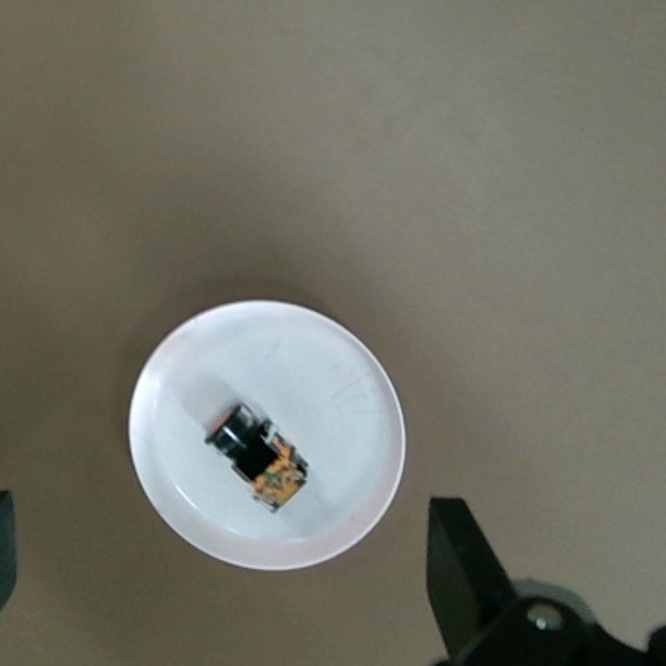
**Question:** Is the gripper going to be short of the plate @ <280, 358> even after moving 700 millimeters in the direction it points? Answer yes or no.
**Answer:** No.

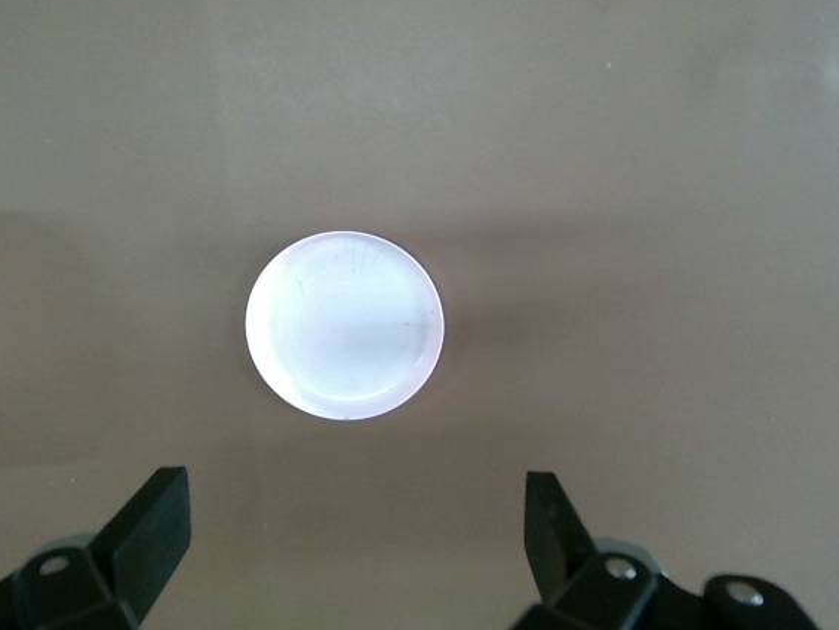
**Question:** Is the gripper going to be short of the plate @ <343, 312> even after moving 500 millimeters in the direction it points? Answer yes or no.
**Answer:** No.

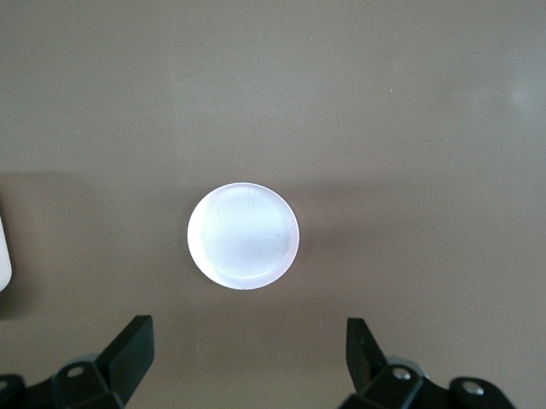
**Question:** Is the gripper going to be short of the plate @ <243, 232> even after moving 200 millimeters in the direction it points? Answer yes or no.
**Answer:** Yes.

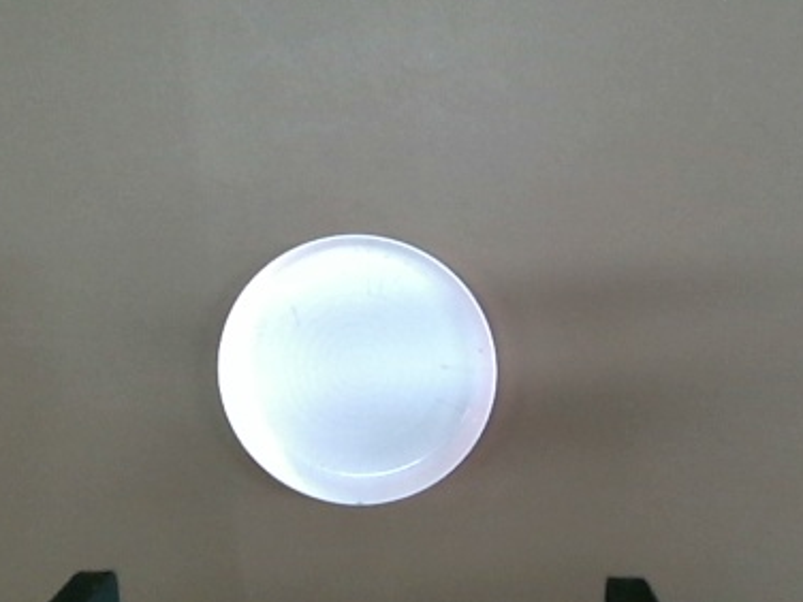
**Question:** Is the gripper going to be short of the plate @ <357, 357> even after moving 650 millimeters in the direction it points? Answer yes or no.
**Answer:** No.

